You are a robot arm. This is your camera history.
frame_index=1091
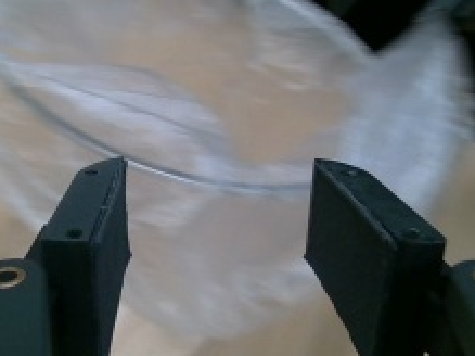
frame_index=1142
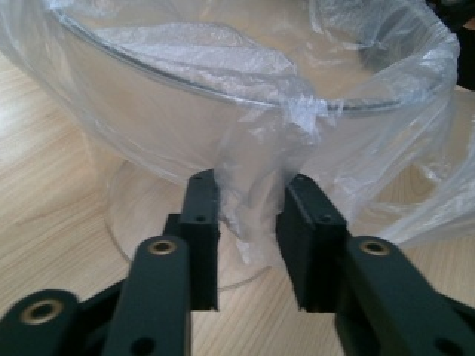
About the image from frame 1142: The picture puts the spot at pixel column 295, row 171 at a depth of 9.6 centimeters.
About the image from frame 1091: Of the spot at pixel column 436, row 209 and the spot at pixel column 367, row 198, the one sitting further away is the spot at pixel column 436, row 209.
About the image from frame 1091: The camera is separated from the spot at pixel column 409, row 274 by 7.7 centimeters.
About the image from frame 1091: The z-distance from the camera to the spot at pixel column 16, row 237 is 26.6 centimeters.
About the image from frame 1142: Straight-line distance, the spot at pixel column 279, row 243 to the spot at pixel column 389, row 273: 4.3 centimeters.
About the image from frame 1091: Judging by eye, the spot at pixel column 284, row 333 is 29.4 centimeters from the camera.
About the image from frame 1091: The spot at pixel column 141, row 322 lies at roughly 26.1 centimeters from the camera.
